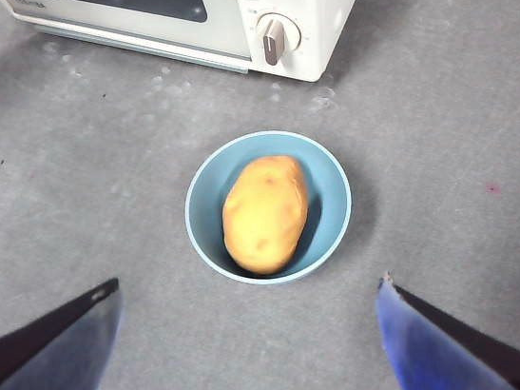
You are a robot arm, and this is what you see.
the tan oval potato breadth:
0.061 metres.
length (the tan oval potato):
0.091 metres.
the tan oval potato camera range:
0.303 metres.
